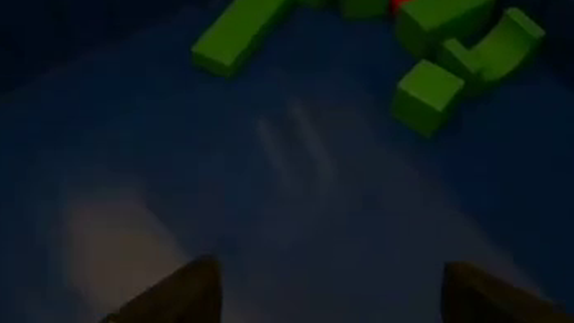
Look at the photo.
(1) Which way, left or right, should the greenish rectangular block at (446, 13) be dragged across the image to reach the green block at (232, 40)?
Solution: Left.
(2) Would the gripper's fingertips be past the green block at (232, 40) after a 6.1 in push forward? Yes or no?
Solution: No.
